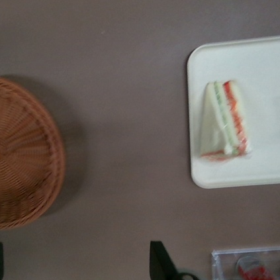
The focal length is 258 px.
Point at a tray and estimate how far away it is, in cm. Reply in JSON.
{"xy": [269, 165], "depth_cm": 48.6}
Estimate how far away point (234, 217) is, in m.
0.517
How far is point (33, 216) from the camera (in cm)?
48.3
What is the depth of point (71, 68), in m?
0.474
